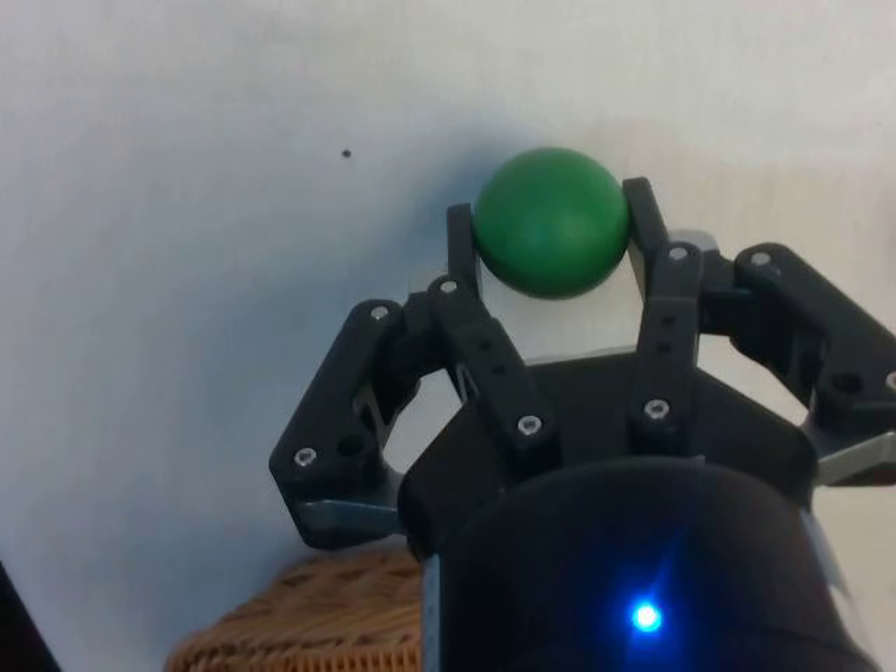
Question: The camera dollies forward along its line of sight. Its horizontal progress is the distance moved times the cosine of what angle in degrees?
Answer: approx. 56°

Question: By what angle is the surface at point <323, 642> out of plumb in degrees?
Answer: approx. 70°

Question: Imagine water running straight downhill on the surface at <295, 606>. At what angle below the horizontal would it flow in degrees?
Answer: approx. 58°

